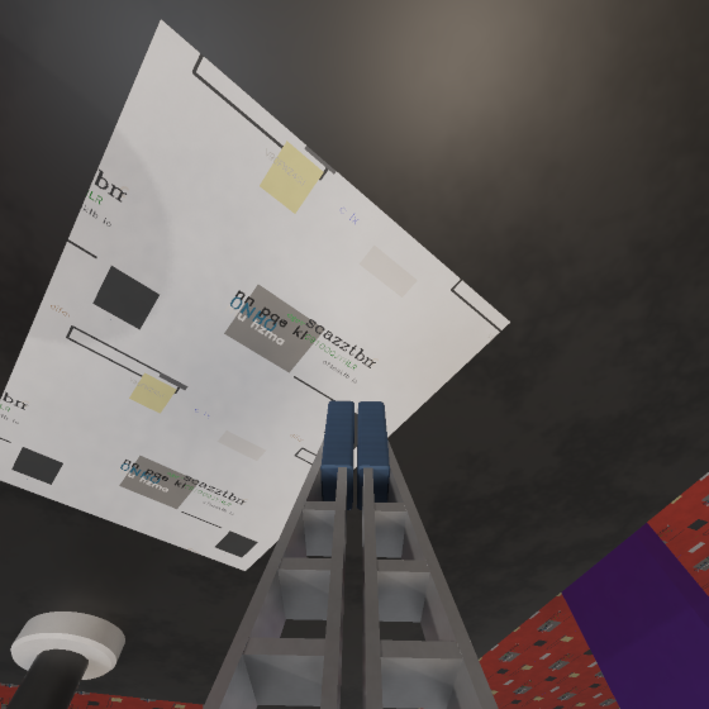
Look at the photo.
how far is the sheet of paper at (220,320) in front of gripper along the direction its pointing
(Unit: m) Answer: approx. 0.095 m
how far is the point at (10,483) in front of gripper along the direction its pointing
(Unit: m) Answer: approx. 0.086 m
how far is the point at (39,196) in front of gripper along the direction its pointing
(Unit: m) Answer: approx. 0.091 m
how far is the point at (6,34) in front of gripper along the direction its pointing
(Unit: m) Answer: approx. 0.092 m
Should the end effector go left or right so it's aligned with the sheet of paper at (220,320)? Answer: left
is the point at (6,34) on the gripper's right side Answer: no
